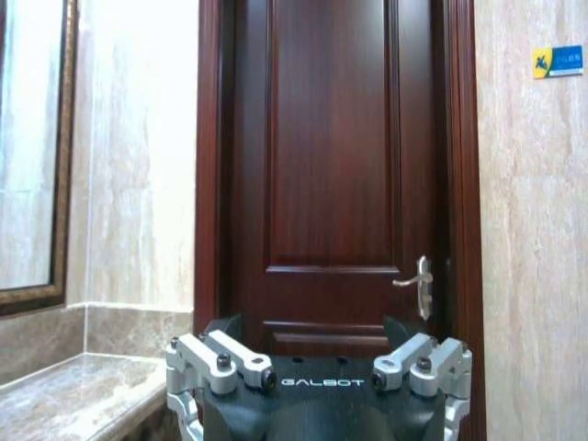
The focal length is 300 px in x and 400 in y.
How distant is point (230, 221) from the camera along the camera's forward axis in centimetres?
101.8

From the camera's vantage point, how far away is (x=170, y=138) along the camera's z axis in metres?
0.983

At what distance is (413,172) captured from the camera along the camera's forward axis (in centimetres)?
97.0

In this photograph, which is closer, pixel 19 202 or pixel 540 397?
pixel 540 397

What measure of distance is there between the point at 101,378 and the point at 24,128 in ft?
2.499

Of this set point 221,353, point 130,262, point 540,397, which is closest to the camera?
point 221,353

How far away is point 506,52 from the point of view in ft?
2.847

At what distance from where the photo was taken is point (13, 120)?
1.045 m

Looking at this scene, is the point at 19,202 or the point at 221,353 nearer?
the point at 221,353

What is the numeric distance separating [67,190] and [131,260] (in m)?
0.237

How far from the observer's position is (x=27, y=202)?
1.019 meters

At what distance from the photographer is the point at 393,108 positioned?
0.993m

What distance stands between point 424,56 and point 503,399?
0.811m

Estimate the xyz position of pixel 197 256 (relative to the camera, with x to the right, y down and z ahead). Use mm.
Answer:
(-320, 78, 924)

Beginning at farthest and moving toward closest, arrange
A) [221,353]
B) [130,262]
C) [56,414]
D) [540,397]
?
[130,262]
[540,397]
[56,414]
[221,353]

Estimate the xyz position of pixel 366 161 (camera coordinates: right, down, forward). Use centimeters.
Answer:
(22.2, -15.6, 99.5)

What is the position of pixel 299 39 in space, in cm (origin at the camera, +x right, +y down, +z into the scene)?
(-0.3, -48.8, 105.2)

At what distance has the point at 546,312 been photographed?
0.808 metres

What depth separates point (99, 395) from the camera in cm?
70.2

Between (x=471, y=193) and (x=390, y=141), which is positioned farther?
(x=390, y=141)

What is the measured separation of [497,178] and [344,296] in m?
0.518

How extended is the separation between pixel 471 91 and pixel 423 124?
6.21 inches
